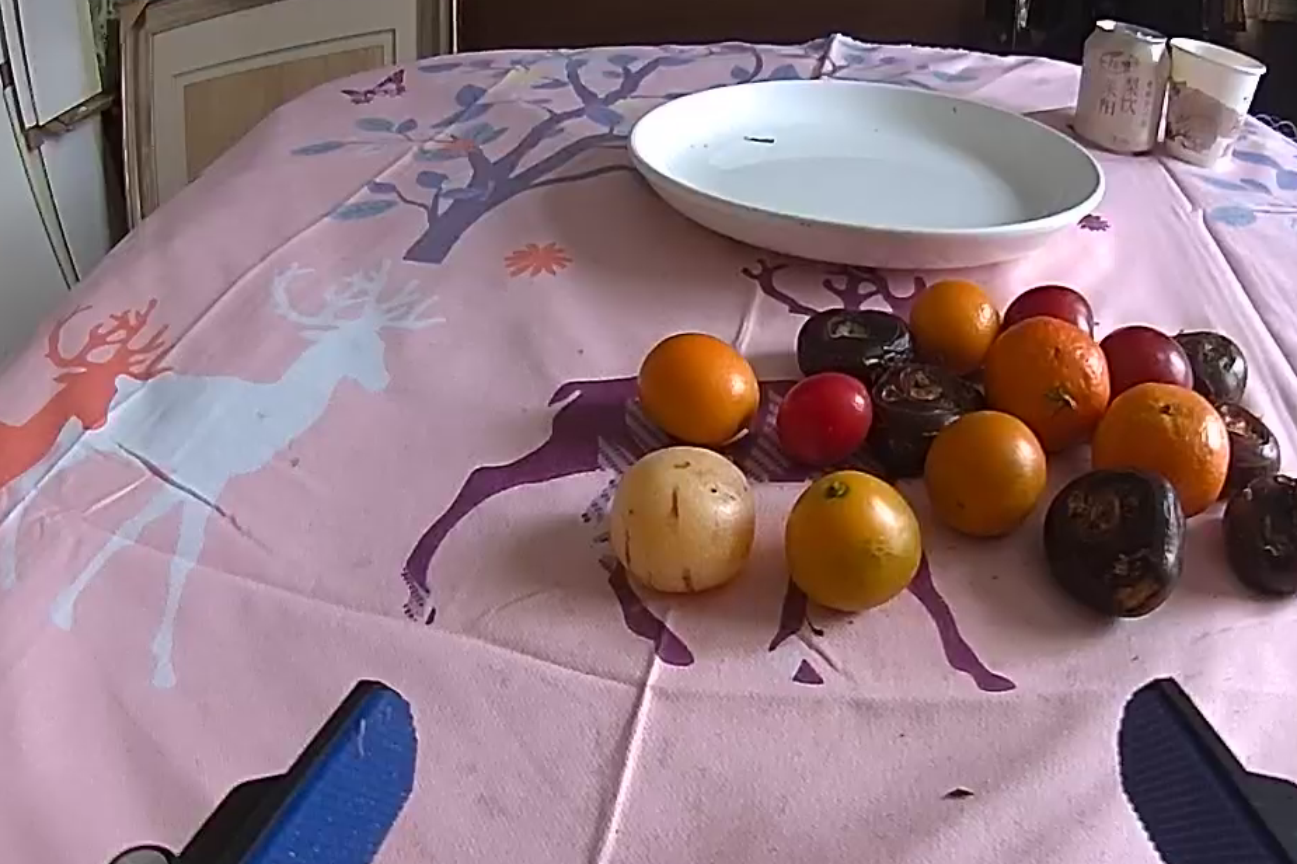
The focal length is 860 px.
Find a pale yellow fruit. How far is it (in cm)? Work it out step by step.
Location: (683, 521)
Edges: (681, 445), (681, 595)
Size in pixels = 595 - 445 = 150 px
Physical size ≈ 4.1 cm
Depth = focal length × physical size / size in pixels = 860 × 4.1 / 150 = 23.5 cm
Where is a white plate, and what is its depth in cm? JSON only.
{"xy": [865, 170], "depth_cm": 48.3}
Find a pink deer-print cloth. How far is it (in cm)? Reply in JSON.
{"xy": [218, 427], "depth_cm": 28.6}
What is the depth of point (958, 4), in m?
1.200
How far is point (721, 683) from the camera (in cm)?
21.7
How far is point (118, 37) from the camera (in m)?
1.080
